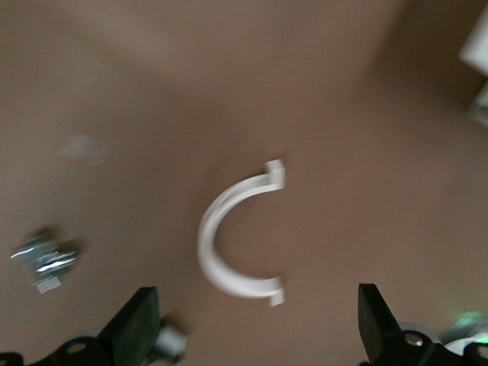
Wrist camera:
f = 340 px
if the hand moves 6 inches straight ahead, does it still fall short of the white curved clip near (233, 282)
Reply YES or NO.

YES

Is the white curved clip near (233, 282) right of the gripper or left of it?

left

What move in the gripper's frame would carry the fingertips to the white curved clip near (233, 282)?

left: 2.0 inches, down: 4.3 inches, forward: 9.9 inches

